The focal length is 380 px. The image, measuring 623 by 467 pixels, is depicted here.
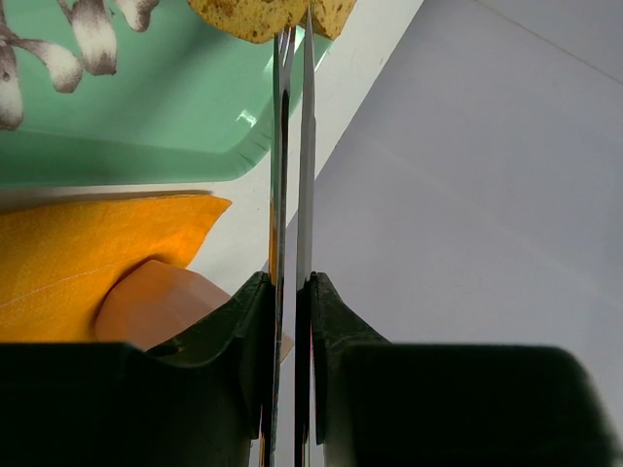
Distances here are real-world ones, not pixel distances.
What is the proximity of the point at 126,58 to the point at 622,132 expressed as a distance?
66.9cm

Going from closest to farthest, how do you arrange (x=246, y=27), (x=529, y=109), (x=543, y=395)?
(x=543, y=395), (x=246, y=27), (x=529, y=109)

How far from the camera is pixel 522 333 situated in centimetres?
61.5

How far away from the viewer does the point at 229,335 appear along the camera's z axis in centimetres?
8.4

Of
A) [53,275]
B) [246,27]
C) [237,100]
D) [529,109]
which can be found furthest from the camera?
[529,109]

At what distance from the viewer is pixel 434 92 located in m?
0.60

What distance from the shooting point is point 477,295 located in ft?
2.05

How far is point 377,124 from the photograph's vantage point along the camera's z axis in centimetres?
62.3

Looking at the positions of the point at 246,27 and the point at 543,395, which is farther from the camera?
the point at 246,27

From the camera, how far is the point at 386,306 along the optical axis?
2.176ft

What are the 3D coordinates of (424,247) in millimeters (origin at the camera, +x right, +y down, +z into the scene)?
(200, 17, 633)

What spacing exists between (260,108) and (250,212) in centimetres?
15.1

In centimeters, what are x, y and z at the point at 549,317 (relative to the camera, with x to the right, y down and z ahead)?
(39.0, 12.8, 60.2)

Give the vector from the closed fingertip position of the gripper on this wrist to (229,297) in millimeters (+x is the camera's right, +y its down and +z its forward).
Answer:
(-44, 23, 101)

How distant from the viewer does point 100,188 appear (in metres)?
0.17

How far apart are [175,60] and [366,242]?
522 mm

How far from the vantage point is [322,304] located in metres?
0.11

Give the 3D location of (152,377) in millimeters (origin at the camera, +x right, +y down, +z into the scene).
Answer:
(-14, 13, 36)

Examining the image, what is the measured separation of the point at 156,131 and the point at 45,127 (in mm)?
58

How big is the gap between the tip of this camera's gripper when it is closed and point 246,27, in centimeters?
9.0

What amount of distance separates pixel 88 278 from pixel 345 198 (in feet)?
1.63

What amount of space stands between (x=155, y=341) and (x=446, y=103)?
1.823 ft

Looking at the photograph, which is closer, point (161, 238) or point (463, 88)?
point (161, 238)

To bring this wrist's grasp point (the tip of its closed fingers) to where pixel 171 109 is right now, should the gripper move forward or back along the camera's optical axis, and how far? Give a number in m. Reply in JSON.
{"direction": "forward", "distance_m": 0.035}

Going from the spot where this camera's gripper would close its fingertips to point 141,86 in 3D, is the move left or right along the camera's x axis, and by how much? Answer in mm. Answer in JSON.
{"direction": "left", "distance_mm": 62}

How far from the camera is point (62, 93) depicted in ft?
0.42

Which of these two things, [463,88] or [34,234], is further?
[463,88]
